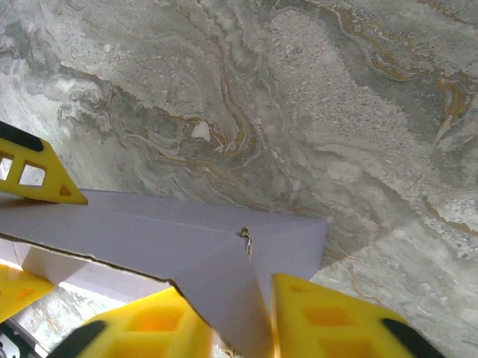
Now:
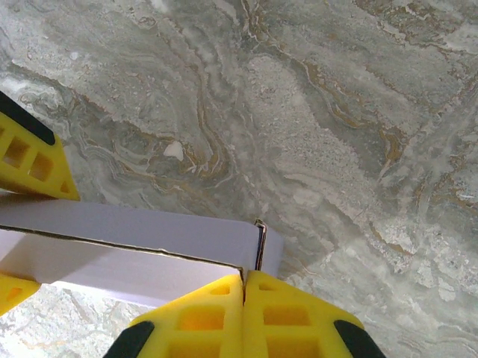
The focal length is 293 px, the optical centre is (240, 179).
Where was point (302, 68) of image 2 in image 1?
[333, 17]
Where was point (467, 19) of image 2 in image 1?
out of view
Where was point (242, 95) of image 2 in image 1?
[266, 61]
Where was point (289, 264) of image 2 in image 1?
[325, 247]
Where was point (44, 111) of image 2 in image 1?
[88, 106]
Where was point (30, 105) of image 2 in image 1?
[78, 102]
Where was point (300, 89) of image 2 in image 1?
[332, 42]
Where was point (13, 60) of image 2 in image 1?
[61, 62]
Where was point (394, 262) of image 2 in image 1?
[457, 245]
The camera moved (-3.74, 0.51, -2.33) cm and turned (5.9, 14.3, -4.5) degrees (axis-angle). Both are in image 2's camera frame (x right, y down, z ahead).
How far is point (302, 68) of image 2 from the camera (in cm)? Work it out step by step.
Same point in image 1: (333, 17)
Lens distortion: small
Corrected for the turn = (333, 17) rotated by (-5.9, -14.3, 4.5) degrees = (264, 65)
Parallax in x = 264 - 302 = -38 px
Pixels from centre = 264 - 240 = 24 px
Depth = (focal length · move right - pixels from centre · move ahead) / parallax = (293 · (-3.74) - 24 · (-2.33)) / (-38) = (-1095.82 - (-55.92)) / (-38) = -1039.9 / (-38) = 27.4 cm
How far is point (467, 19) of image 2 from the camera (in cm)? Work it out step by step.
Same point in image 1: out of view, so can't triangulate
Estimated depth ≈ 26.1 cm
